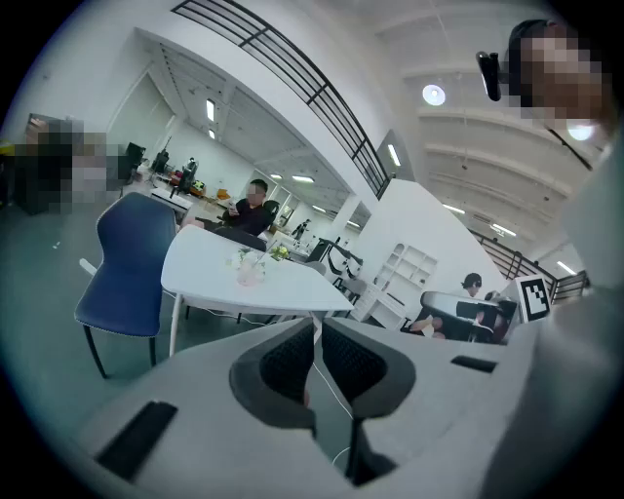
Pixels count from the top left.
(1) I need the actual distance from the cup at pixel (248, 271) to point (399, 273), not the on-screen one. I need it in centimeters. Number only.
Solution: 310.4
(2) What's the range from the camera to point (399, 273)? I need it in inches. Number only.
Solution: 111.8
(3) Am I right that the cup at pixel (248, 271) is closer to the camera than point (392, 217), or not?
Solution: yes
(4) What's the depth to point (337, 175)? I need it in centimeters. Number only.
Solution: 291.7
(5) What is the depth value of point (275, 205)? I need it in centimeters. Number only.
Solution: 162.5
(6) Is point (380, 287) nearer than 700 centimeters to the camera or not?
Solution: yes
